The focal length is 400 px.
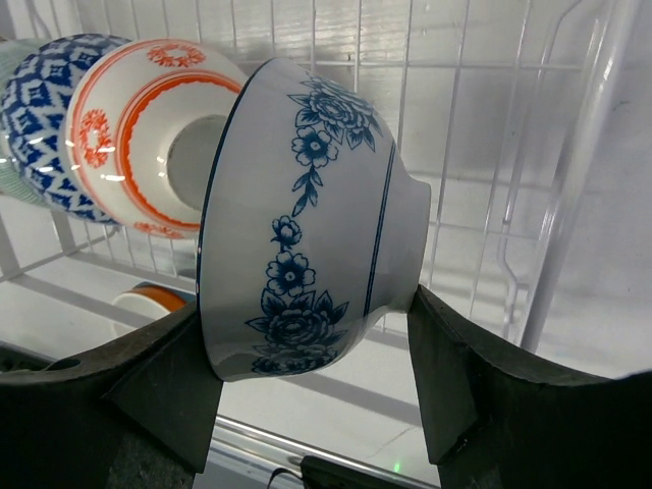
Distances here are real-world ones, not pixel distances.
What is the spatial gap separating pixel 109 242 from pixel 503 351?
17.48 inches

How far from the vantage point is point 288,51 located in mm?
269

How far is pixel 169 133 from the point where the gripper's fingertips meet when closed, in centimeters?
10.0

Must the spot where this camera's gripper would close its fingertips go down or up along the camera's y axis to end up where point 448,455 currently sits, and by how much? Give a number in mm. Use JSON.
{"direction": "down", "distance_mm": 31}

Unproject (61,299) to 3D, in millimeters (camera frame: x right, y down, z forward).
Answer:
(-217, 45, 316)

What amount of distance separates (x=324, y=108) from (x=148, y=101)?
4.37 inches

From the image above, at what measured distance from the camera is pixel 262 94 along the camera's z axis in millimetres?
105

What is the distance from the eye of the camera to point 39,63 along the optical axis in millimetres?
206

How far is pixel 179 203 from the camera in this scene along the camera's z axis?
0.193 meters

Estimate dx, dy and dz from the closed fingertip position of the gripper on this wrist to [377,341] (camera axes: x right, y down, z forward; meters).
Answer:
(0.042, 0.065, 0.187)

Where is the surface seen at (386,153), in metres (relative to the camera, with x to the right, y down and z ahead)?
(0.015, -0.026, 0.117)

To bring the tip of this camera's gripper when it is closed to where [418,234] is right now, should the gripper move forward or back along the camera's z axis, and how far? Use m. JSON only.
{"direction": "back", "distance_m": 0.026}

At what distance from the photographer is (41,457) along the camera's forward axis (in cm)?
5.7

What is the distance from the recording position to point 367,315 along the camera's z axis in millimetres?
115

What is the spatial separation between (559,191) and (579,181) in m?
0.011

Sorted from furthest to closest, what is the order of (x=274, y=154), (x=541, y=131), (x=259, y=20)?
(x=259, y=20) > (x=541, y=131) > (x=274, y=154)

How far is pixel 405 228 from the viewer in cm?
11.8

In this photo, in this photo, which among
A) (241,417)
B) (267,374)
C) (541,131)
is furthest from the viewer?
(241,417)

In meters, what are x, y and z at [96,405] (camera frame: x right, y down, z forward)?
(-0.038, 0.026, 0.064)

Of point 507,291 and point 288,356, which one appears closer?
point 288,356

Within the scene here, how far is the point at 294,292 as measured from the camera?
102 millimetres

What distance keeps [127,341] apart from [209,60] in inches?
6.22

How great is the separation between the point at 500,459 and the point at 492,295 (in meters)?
0.226

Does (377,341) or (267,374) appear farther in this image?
(377,341)

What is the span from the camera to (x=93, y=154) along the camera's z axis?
0.187m

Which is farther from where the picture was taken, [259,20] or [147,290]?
[147,290]

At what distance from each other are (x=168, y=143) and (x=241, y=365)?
0.364 feet
